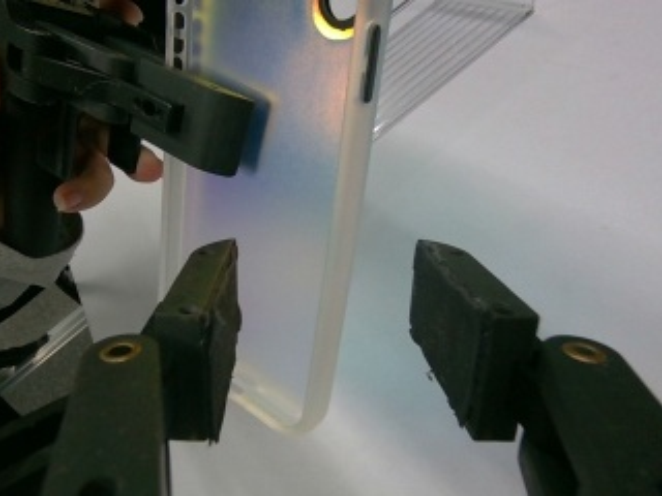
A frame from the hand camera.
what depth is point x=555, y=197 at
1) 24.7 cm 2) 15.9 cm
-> 1) 24.7 cm
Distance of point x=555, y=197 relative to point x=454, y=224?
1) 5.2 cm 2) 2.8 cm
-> 1) 5.2 cm
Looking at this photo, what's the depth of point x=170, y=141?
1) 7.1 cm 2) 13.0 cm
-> 2) 13.0 cm
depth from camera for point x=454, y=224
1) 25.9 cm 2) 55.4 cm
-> 1) 25.9 cm
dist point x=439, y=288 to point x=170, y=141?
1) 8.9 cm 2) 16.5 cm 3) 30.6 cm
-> 1) 8.9 cm
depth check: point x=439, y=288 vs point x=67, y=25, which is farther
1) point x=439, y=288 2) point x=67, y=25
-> 2) point x=67, y=25
